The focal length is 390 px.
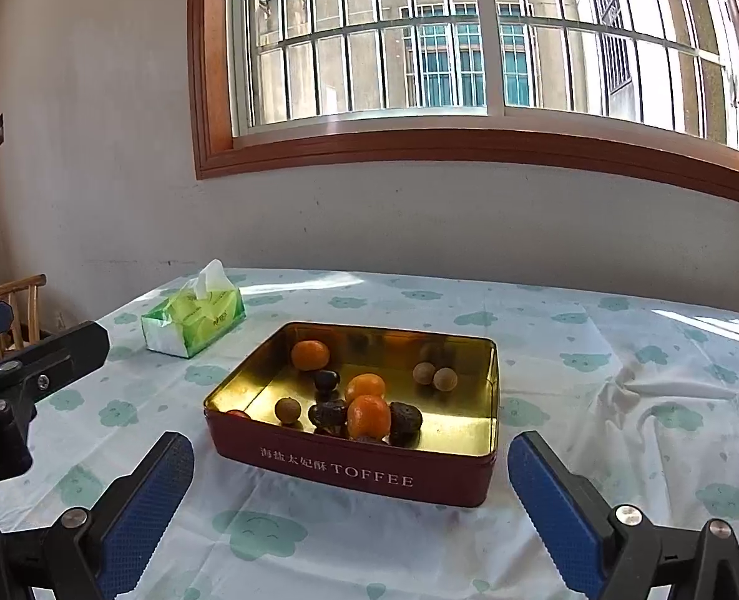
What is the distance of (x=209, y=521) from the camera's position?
23.1 cm

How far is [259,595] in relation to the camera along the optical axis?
0.177 metres

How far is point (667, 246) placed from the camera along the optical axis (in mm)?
616

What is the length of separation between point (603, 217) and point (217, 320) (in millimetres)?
725

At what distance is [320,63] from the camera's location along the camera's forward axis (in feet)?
3.132

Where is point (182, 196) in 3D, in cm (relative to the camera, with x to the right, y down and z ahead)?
(-54.0, -31.2, 100.0)

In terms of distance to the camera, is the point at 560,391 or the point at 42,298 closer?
the point at 560,391

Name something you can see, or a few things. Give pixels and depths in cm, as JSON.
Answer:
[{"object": "oranges", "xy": [369, 416], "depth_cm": 30.0}, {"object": "toffee tin", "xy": [353, 471], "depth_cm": 25.7}]

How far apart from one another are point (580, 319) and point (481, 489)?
39.5 cm

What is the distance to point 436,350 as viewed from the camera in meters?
0.402

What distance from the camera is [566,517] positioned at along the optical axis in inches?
2.76

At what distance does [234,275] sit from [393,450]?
642 millimetres

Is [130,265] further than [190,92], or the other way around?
[130,265]

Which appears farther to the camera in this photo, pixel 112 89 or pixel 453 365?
pixel 112 89

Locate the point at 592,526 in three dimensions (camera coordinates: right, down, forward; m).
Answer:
(0.048, 0.047, 0.061)

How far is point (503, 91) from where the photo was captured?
2.389ft

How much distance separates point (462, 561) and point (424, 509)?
5.2cm

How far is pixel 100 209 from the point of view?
3.808ft
